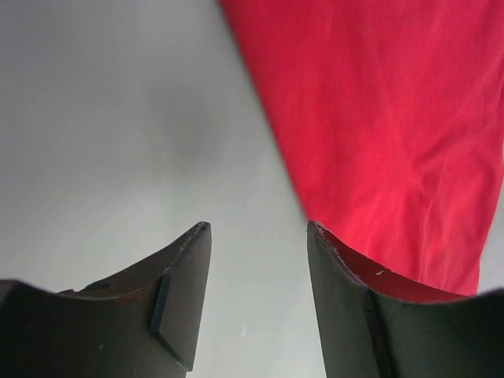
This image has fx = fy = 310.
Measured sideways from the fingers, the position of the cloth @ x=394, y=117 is 10.5 cm to the right.
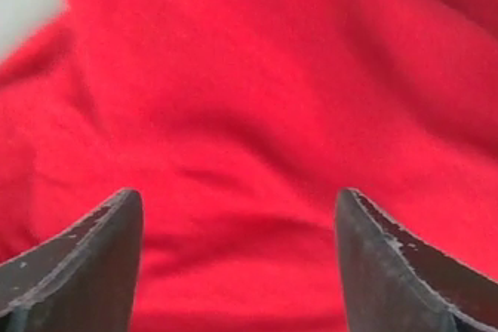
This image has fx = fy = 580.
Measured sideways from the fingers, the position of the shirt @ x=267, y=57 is 1.2 cm to the right.
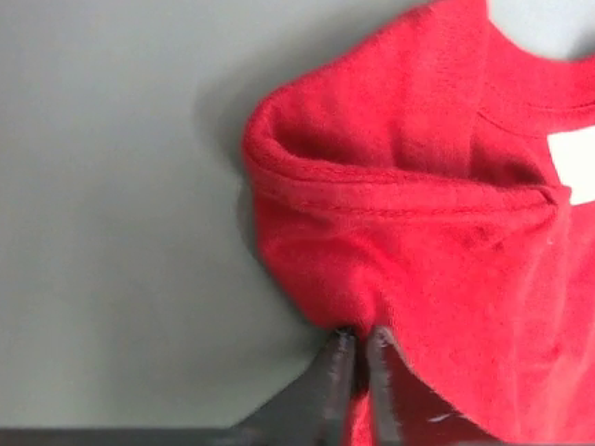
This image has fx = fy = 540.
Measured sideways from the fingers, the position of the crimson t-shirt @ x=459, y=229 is 2.8 cm to the right.
